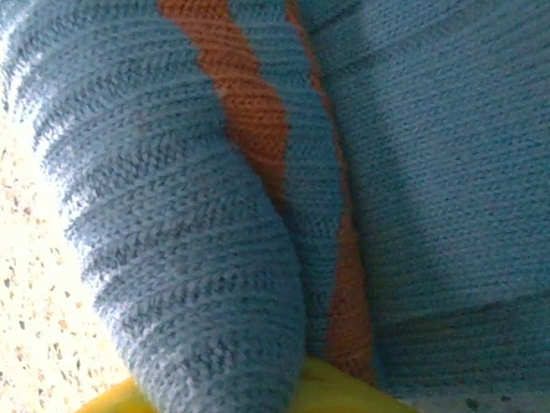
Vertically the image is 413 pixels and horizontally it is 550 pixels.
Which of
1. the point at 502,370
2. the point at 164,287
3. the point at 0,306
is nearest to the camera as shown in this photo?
the point at 164,287

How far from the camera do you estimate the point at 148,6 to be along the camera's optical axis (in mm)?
70

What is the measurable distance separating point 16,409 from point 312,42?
170 mm

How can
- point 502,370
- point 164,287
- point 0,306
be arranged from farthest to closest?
point 0,306 > point 502,370 > point 164,287

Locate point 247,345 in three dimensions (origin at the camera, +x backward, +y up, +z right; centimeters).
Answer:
(-6.0, -1.7, -0.3)

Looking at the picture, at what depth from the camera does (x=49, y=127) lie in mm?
68

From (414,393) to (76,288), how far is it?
106 mm

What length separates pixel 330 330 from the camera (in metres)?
0.08

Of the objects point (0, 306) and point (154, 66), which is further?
point (0, 306)

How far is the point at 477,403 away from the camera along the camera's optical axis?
9.0 cm

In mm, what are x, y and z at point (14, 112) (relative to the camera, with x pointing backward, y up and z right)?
(-73, 15, -41)

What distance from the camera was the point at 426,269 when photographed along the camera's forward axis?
3.32 inches

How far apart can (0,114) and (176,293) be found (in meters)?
0.14

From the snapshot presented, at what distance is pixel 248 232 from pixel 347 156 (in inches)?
1.14

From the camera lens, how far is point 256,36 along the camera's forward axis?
77 millimetres

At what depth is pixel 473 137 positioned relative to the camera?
0.08 metres

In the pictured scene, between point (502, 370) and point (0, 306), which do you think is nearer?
point (502, 370)

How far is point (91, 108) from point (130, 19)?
15mm

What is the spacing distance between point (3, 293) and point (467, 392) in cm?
15.9

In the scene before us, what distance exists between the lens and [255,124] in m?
0.07

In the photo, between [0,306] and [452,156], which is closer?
[452,156]

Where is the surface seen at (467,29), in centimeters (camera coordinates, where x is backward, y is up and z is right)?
(-7.8, 2.8, 3.0)

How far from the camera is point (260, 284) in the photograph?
0.212 ft
